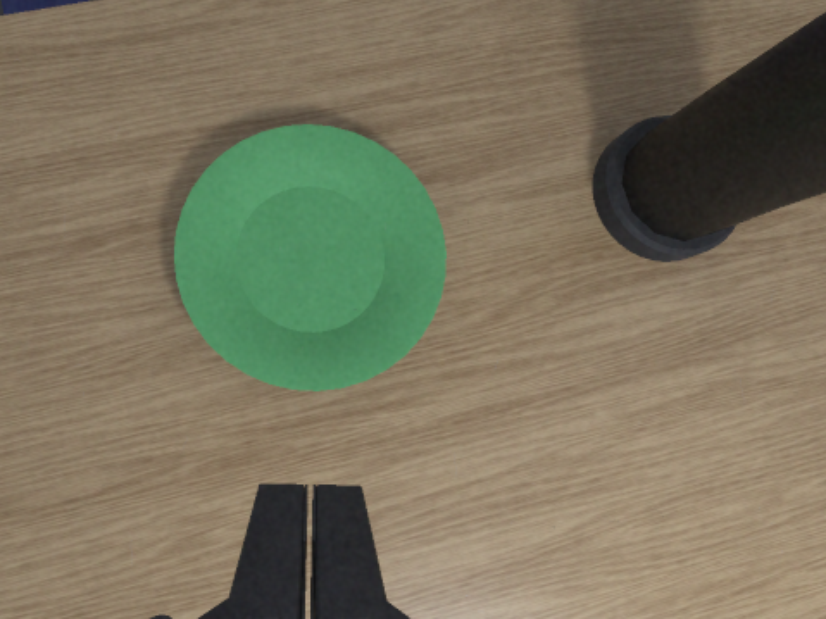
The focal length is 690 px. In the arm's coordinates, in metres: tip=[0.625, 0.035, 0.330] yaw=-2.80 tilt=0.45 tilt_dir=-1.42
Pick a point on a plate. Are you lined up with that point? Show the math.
Plate: pixel (309, 257)
Where the gripper would land: (270, 458)
Gap right in the picture ≈ 0.019 m
Gap up in the picture ≈ 0.117 m
Picture right, in the arm's axes = (cos(yaw), sin(yaw)) = (cos(-2.80), sin(-2.80)) = (-0.942, -0.335)
Picture up, in the arm's axes = (-sin(yaw), cos(yaw)) = (0.335, -0.942)
Move = gap right × picture right + gap up × picture up = 0.019 × (-0.942, -0.335) + 0.117 × (0.335, -0.942) = (0.021, -0.117) m
New position = tip + move = (0.625, 0.035) + (0.021, -0.117) = (0.646, -0.082) m
Distance to move = √(0.021² + (-0.117)²) = 0.119 m
Lined up (within 0.02 m)? 0.119 ≥ 0.02, so no
